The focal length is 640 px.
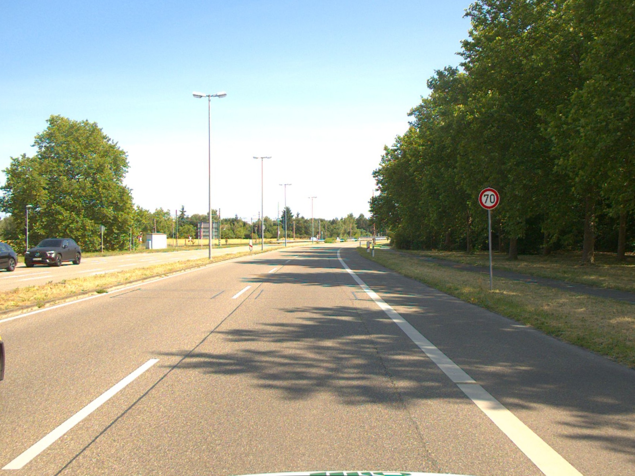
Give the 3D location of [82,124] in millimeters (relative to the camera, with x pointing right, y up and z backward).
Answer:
(-29189, 13441, -79864)

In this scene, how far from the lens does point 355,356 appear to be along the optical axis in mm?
8575

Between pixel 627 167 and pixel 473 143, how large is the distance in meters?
7.13

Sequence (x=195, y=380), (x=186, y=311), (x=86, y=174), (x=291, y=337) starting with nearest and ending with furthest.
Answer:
(x=195, y=380) → (x=291, y=337) → (x=186, y=311) → (x=86, y=174)

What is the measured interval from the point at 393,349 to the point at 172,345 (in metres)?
3.17

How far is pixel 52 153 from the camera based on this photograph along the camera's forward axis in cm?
7858

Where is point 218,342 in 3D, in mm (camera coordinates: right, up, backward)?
(-1454, -1476, -9502)

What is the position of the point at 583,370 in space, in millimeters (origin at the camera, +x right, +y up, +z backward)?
(3217, -1525, -7708)

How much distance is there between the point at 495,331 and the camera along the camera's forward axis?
1096 cm

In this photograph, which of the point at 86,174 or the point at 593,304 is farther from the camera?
the point at 86,174

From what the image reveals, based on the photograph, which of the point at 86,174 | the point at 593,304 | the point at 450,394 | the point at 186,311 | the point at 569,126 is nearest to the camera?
the point at 450,394

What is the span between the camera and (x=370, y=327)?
11.2 metres

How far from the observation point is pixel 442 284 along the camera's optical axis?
2078cm

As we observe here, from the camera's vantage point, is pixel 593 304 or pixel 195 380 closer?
pixel 195 380

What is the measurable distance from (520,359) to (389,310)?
5.46 meters

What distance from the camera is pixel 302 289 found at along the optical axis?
19237 mm

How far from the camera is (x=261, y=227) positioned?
7283 centimetres

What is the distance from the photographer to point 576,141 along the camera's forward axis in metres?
21.9

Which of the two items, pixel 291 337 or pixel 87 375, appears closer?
pixel 87 375

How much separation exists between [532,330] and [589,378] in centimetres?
391

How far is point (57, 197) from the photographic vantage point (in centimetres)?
7832

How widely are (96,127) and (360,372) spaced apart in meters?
79.2

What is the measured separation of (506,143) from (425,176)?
27.1m
